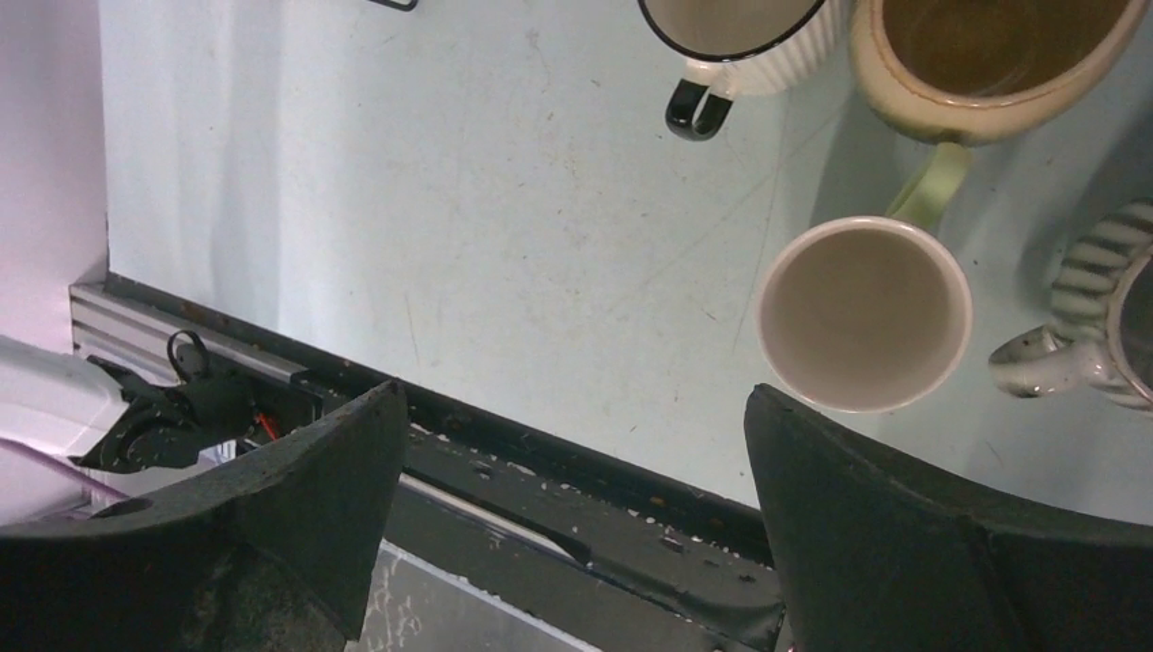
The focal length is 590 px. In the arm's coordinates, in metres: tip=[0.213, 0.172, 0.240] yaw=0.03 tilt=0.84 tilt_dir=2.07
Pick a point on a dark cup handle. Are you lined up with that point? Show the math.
Dark cup handle: pixel (690, 125)
Going straight down, the gripper lands at: (748, 299)
Gap right in the image: about -0.014 m
Gap up in the image: about 0.088 m
Image right, in the arm's axes = (cos(yaw), sin(yaw)) = (cos(0.03), sin(0.03)) = (1.000, 0.030)
Image up, in the arm's axes = (-sin(yaw), cos(yaw)) = (-0.030, 1.000)
Move = gap right * image right + gap up * image up = -0.014 * (1.000, 0.030) + 0.088 * (-0.030, 1.000) = (-0.017, 0.088) m
Goal = tip + move = (0.213, 0.172) + (-0.017, 0.088) = (0.196, 0.260) m
Length of the move = sqrt((-0.017)^2 + 0.088^2) = 0.090 m
Lined up (within 0.02 m)? 0.090 >= 0.02, so no
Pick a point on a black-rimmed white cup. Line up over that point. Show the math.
Black-rimmed white cup: pixel (766, 53)
Going straight down, the gripper lands at: (748, 299)
Gap right in the image: about 0.020 m
Gap up in the image: about 0.113 m
Image right, in the arm's axes = (cos(yaw), sin(yaw)) = (cos(0.03), sin(0.03)) = (1.000, 0.030)
Image up, in the arm's axes = (-sin(yaw), cos(yaw)) = (-0.030, 1.000)
Move = gap right * image right + gap up * image up = 0.020 * (1.000, 0.030) + 0.113 * (-0.030, 1.000) = (0.017, 0.114) m
Goal = tip + move = (0.213, 0.172) + (0.017, 0.114) = (0.230, 0.286) m
Length of the move = sqrt(0.017^2 + 0.114^2) = 0.115 m
Already lined up (within 0.02 m)? 0.115 >= 0.02, so no
